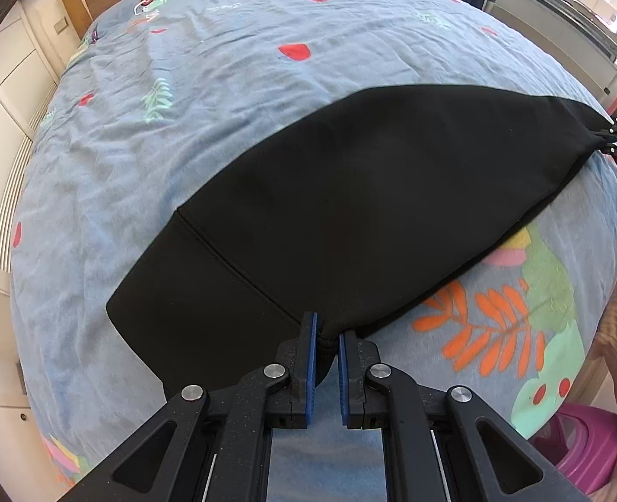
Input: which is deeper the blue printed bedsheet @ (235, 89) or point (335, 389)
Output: My answer is the blue printed bedsheet @ (235, 89).
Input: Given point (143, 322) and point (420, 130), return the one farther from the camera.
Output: Point (420, 130) is more distant.
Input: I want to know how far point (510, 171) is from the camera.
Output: The camera is 17.3 centimeters from point (510, 171).
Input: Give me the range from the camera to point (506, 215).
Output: About 16.0 centimeters from the camera.
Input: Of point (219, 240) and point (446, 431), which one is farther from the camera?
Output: My answer is point (219, 240).
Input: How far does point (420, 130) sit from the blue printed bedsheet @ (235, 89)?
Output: Roughly 18.7 centimeters.
